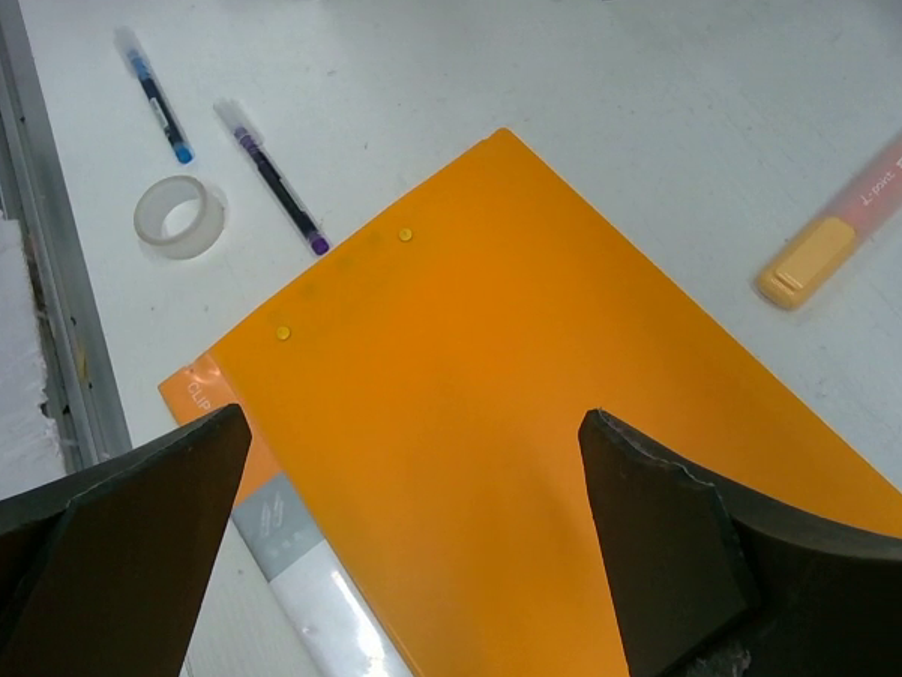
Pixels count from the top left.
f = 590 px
| L/R offset from the gripper to the marker near 248,138 | left: 4.6 inches |
| claw tip to the orange highlighter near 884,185 distance | 10.8 inches |
| fingertip plane to the marker near 248,138 | 10.5 inches |
